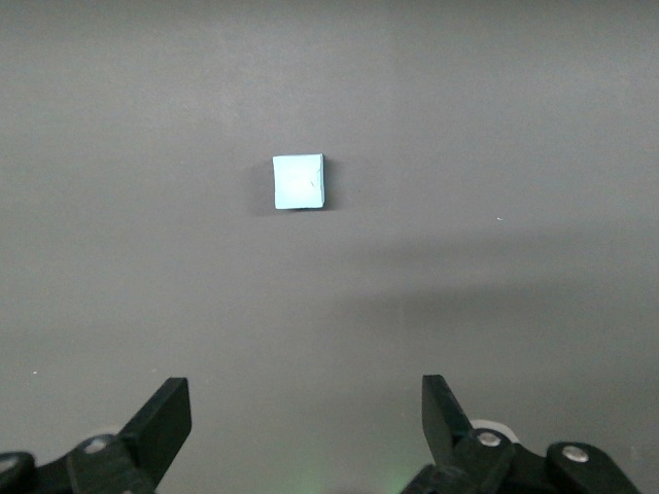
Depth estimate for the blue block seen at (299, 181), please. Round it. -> 48 cm
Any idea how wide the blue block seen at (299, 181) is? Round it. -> 6 cm
